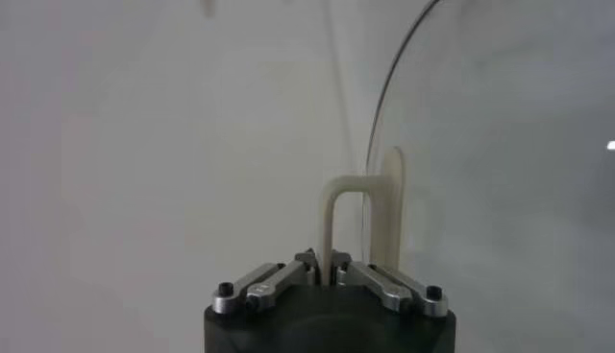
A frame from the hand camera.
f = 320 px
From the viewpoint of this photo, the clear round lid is 22.2 cm away.
